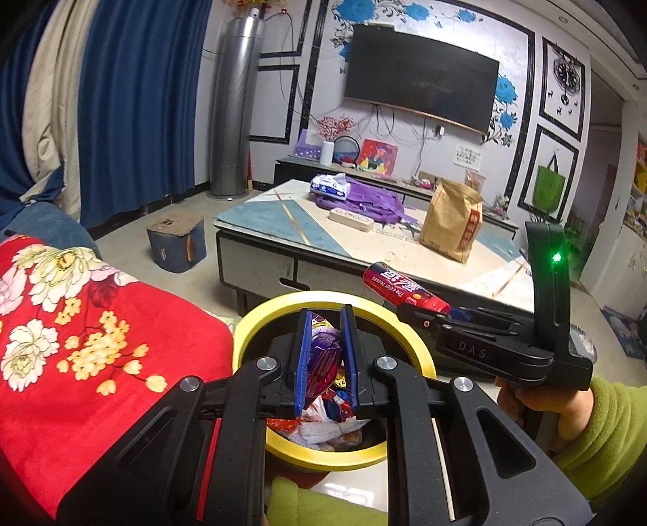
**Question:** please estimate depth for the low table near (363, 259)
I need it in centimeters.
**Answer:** It's 69.3 cm away.

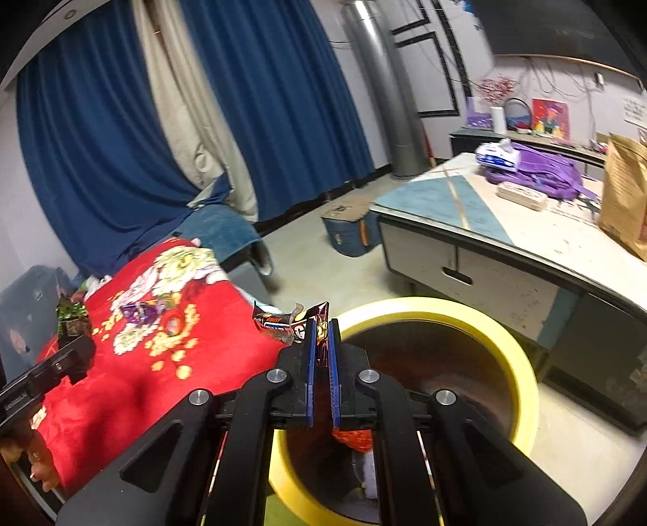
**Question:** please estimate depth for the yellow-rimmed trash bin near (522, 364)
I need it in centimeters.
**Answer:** It's 16.3 cm away.

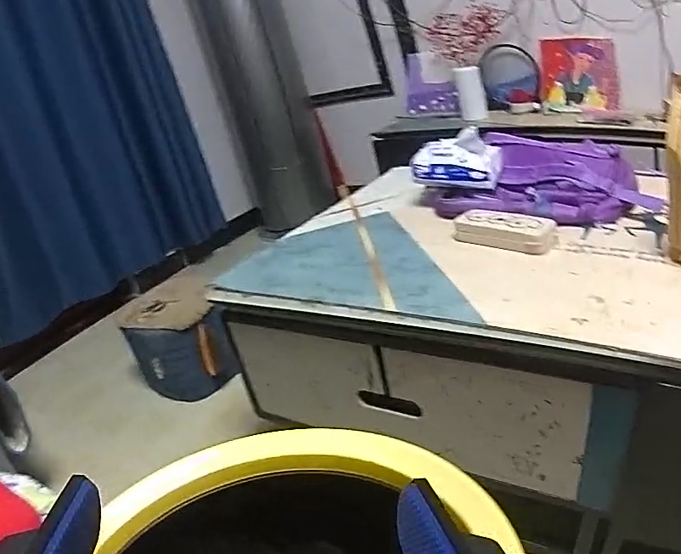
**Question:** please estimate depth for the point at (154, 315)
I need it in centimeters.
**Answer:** It's 131.2 cm away.

